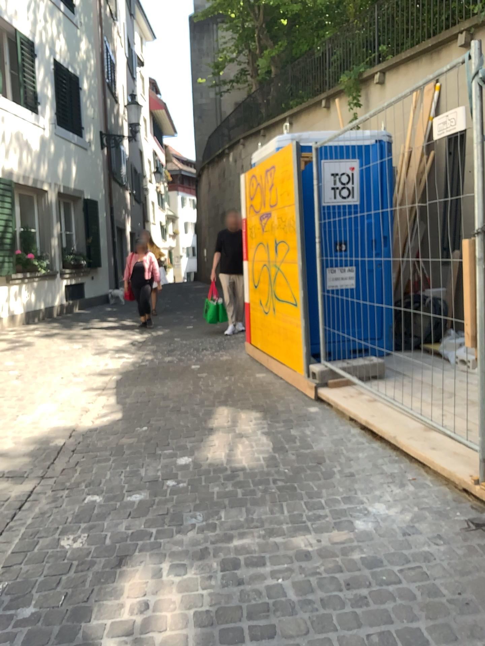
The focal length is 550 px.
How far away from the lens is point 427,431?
10.5 ft

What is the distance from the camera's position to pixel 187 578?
219 cm

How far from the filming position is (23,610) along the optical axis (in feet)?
6.76

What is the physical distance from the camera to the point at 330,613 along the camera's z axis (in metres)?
1.93

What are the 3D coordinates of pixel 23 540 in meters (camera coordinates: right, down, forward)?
(-1.04, 1.03, 2.56)

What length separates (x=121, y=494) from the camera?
298 centimetres

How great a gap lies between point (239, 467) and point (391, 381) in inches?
65.4

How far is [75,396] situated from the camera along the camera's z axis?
499 cm

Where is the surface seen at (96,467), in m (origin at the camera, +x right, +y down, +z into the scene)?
(-0.92, 0.91, 3.38)

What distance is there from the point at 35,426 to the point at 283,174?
2.91 m

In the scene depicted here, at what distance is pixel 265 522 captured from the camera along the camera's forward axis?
2592mm

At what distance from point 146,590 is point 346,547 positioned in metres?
0.85

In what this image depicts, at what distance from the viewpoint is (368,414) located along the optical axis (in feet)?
12.3

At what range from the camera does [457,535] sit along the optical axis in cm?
240

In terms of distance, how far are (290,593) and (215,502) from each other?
2.79ft

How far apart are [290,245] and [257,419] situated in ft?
5.37

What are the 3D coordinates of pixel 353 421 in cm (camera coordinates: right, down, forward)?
(79, 72, 391)
